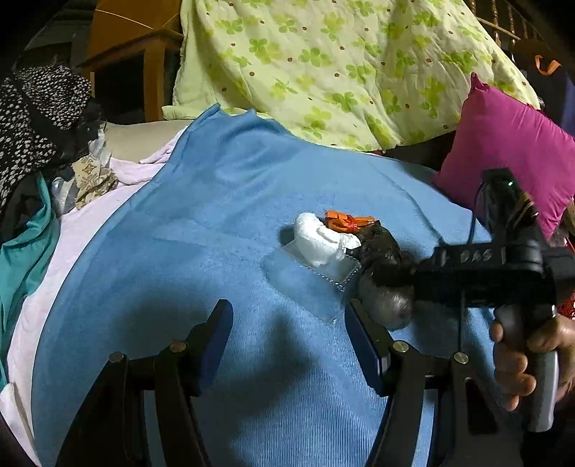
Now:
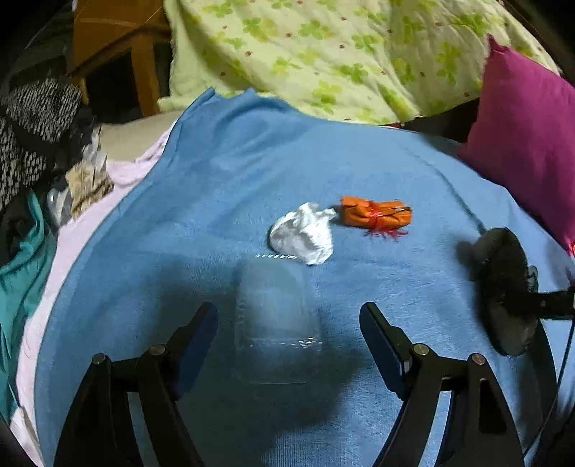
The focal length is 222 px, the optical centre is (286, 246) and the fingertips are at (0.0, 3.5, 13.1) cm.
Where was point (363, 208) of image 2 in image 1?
[343, 220]
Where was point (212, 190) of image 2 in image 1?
[219, 196]
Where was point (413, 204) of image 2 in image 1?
[384, 220]
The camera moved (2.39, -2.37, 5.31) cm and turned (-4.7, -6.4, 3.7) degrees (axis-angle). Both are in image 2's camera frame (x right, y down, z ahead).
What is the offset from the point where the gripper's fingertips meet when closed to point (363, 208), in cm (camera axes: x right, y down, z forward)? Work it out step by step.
In image 1: (343, 220)
Lens distortion: too large to triangulate
Depth ~ 19.8 cm
Right of the camera ~ 7.3 cm
Down from the camera ~ -3.6 cm
Offset = (right, down, depth) - fingertips = (7.3, -3.6, 19.8) - (0.0, 3.5, 13.1) = (7.3, -7.1, 6.7) cm
Between the fingers? no
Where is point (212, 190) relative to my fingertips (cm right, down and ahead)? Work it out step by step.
In image 1: (219, 196)
Lens distortion: small
Corrected for the turn = (219, 196) rotated by (4.7, 6.4, -3.7) degrees = (241, 182)
Shift in x = 241 - 212 = 29 px
Pixels from centre = 241 - 286 = -45 px
Depth = (focal length * move right - pixels from centre * move ahead) / shift = (222 * 2.39 - (-45) * 5.31) / 29 = (530.58 - (-238.95)) / 29 = 769.53 / 29 = 26.5 cm
Right of the camera ~ -9.5 cm
Down from the camera ~ -7.2 cm
Offset = (right, down, depth) - fingertips = (-9.5, -7.2, 26.5) - (0.0, 3.5, 13.1) = (-9.5, -10.7, 13.4) cm
Between the fingers? no
